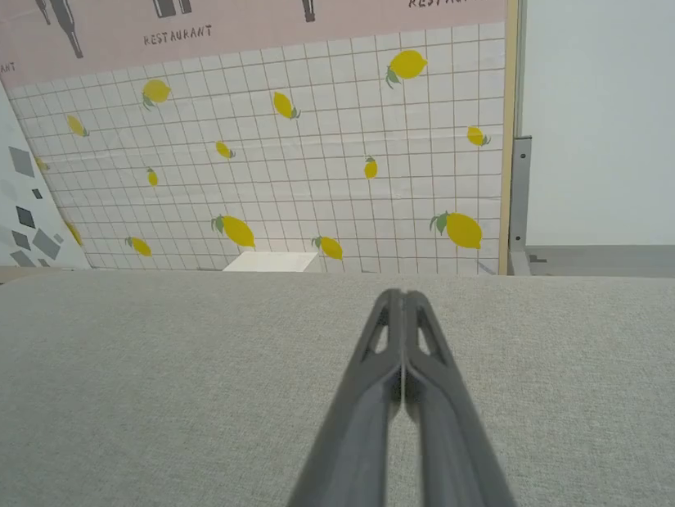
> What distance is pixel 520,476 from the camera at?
I'd say 21.0 cm.
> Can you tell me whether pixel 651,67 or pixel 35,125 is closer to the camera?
Pixel 651,67 is closest.
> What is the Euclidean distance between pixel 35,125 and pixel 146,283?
It's about 93.5 cm.
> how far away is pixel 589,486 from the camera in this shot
Close to 19.8 cm.
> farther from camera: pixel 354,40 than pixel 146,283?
yes
